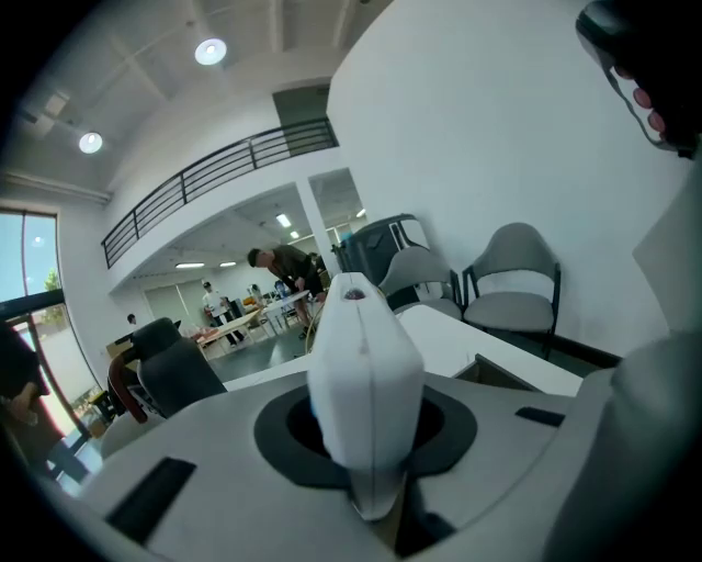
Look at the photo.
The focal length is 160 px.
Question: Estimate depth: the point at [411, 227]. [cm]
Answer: It's about 135 centimeters away.

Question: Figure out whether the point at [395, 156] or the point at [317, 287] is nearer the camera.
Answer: The point at [395, 156] is nearer the lens.

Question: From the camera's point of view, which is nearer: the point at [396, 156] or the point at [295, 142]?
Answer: That would be the point at [396, 156].

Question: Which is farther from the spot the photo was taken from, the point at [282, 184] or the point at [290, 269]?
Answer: Farther: the point at [282, 184]

